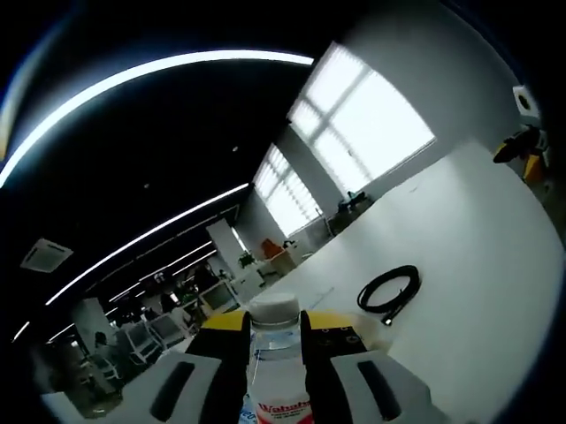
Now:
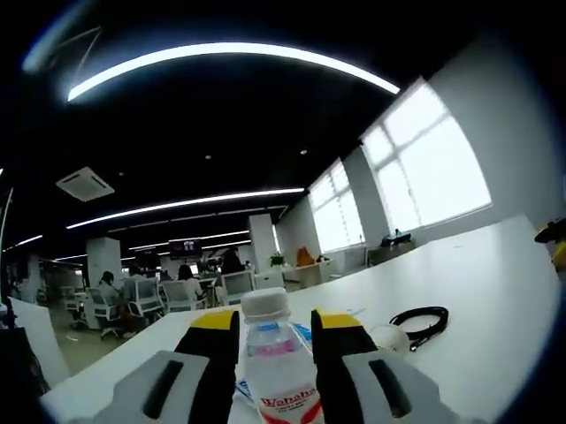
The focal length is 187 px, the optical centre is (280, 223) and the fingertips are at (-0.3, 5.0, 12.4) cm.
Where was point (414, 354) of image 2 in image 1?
[390, 329]
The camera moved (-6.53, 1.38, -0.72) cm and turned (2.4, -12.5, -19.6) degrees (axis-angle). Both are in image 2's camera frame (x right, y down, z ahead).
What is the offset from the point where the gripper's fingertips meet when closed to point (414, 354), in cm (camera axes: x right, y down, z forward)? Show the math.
Match in image 1: (390, 329)
Lens distortion: too large to triangulate
Depth ≈ 17.9 cm
Right of the camera ≈ 21.0 cm
Down from the camera ≈ 20.5 cm
From the fingertips = (right, down, depth) − fingertips = (21.0, 20.5, 17.9) − (-0.3, 5.0, 12.4) = (21.3, 15.5, 5.5) cm
Is that point where the fingertips would close? no
